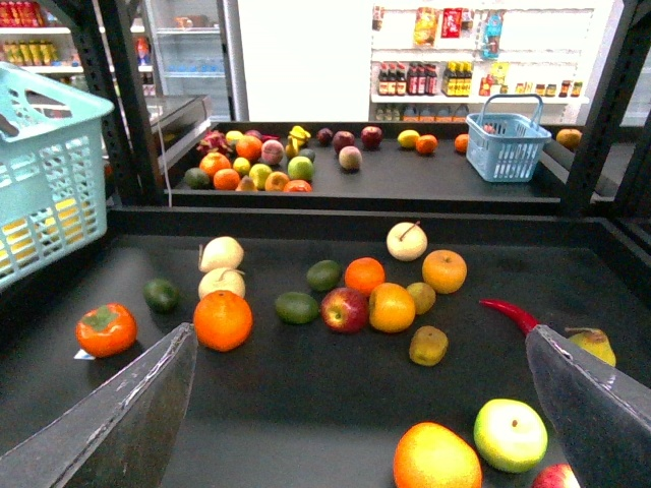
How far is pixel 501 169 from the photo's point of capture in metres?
1.32

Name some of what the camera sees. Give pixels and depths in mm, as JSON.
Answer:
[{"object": "smaller yellow-green fruit", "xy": [419, 296], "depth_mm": 740}, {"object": "red chilli", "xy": [504, 311], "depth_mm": 750}, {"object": "lemon", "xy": [427, 345], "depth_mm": 635}, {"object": "black shelf", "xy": [305, 438], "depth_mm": 544}]

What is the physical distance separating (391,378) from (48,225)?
534 mm

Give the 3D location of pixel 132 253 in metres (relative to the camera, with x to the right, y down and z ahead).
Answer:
(-0.452, 0.011, 0.946)

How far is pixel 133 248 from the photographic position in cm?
96.8

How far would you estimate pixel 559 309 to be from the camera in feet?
2.51

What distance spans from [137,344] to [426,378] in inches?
19.29

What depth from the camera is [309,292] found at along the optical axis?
819 mm

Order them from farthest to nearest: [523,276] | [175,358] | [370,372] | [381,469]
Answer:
[523,276] → [370,372] → [381,469] → [175,358]

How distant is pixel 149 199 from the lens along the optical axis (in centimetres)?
101.9

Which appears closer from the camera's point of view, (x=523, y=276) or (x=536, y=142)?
(x=523, y=276)

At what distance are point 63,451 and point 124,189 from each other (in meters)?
1.04

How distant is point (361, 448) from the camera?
53.0 centimetres

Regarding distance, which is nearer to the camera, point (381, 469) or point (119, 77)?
point (381, 469)

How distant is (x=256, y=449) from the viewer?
531mm

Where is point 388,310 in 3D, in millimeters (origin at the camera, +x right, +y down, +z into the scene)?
(105, 104, 684)

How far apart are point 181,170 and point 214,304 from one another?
84.5 cm

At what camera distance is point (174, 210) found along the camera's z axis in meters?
0.99
